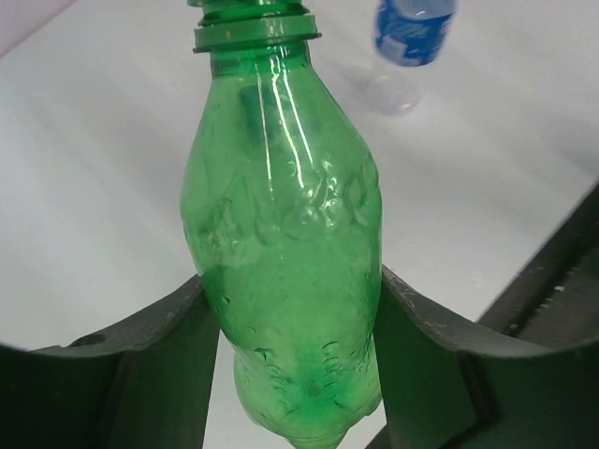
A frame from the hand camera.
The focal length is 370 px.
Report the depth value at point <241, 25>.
About 9.0 centimetres from the camera.

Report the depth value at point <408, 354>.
About 9.3 centimetres from the camera.

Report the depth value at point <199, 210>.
About 10.2 centimetres from the camera.

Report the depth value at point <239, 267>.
About 10.2 centimetres from the camera.

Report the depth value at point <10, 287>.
About 42.7 centimetres from the camera.

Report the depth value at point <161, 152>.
About 46.0 centimetres from the camera.

